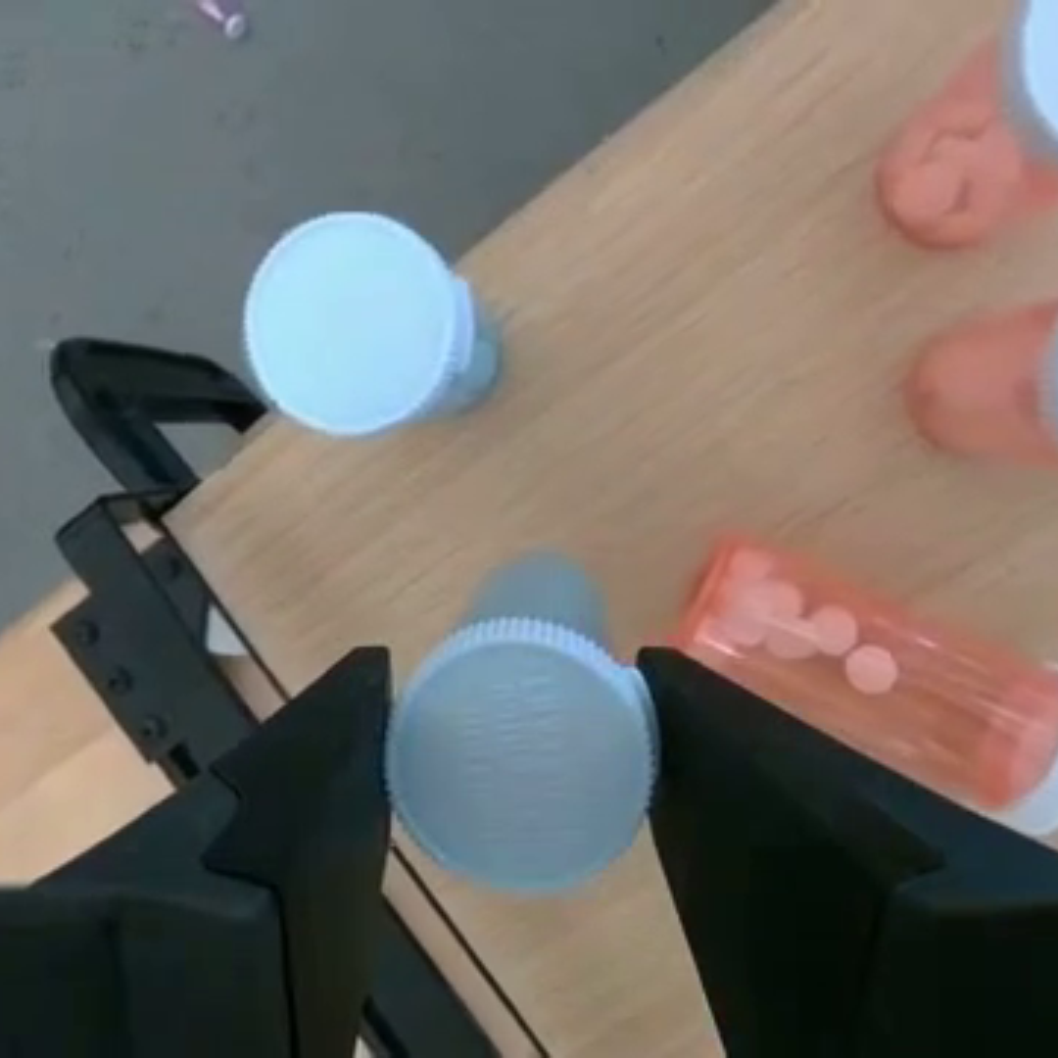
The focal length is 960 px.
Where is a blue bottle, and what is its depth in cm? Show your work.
Location: (515, 762)
Edges: (431, 653), (642, 823)
Span in pixels = sqrt((642 - 431)^2 + (823 - 653)^2) = 271 px
Physical span: about 2.6 cm
Depth = focal length * physical span / span in pixels = 960 * 2.6 / 271 = 9.2 cm
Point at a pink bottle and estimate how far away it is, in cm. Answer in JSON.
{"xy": [906, 677], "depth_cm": 15.6}
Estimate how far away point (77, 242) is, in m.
1.233
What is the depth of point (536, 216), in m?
0.164
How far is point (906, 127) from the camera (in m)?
0.148
